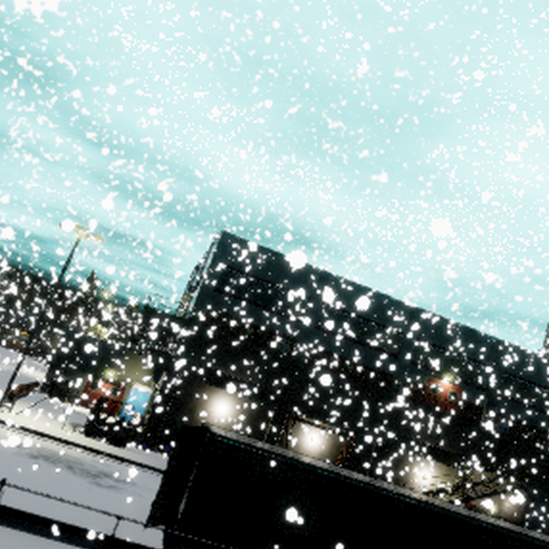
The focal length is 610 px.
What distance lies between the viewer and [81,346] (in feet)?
167

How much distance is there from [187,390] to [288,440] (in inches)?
305

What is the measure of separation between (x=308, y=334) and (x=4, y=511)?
3015 centimetres

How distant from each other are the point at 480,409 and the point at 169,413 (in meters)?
23.8

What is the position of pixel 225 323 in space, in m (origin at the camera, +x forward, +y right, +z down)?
(45.31, -3.25, 3.37)

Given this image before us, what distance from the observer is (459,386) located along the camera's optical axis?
48585 millimetres

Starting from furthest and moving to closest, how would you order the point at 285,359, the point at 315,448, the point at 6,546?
the point at 315,448, the point at 285,359, the point at 6,546

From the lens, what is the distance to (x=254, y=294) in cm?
4613

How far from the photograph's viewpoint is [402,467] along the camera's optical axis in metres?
46.8

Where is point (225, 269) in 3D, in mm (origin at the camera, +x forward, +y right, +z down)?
(45843, -3342, -467)

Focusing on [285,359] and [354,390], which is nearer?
[285,359]

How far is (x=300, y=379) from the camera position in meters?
46.0

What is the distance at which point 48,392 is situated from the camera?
163ft

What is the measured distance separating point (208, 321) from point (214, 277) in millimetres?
4623

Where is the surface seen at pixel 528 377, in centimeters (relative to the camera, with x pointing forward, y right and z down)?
(4996, 2096, 829)

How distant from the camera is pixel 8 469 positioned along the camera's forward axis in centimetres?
2319

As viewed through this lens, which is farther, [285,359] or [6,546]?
[285,359]

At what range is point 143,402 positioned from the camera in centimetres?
4943

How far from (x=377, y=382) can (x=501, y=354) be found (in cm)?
1265

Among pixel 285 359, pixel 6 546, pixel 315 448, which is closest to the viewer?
pixel 6 546

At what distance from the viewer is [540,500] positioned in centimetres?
3997

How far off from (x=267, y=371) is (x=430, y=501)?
28.8m
